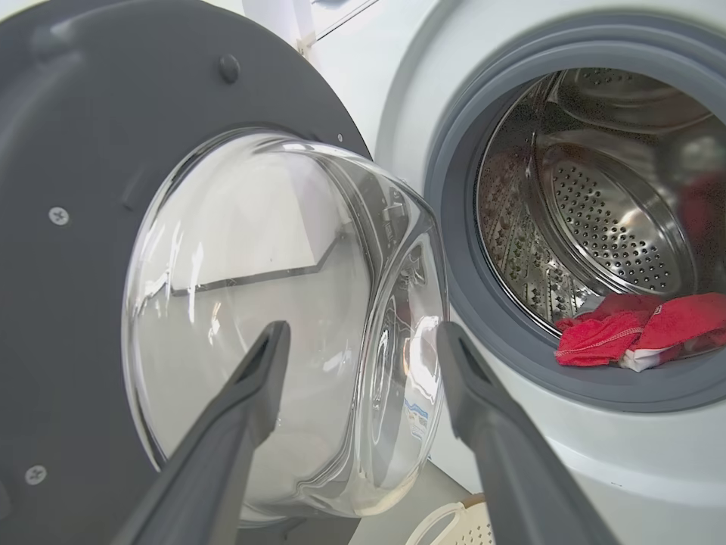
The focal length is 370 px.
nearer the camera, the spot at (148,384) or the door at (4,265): The door at (4,265).
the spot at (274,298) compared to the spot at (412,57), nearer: The spot at (274,298).
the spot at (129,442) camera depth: 166 mm.
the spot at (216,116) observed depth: 214 mm.
